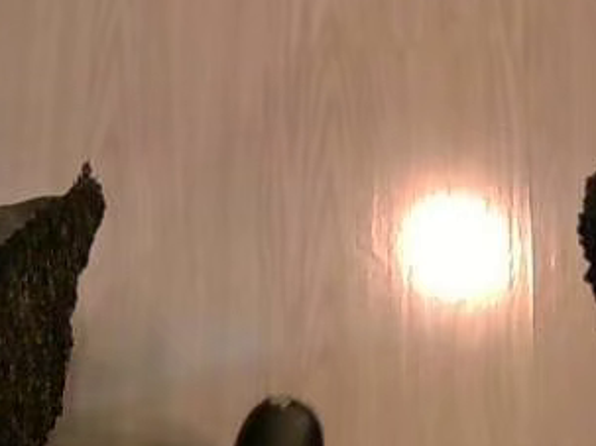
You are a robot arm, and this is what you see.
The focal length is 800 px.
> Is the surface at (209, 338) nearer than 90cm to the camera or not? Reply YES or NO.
YES
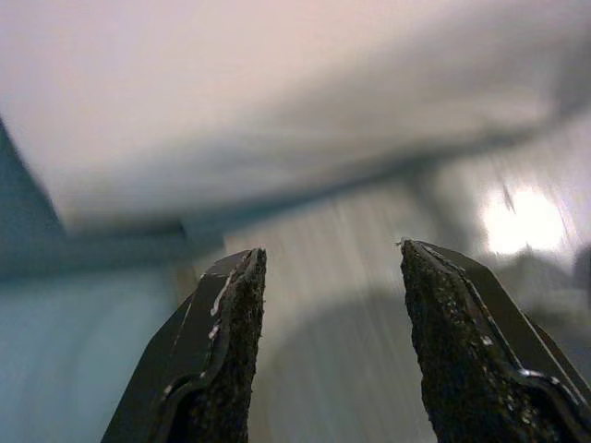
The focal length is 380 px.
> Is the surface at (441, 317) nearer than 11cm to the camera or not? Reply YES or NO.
YES
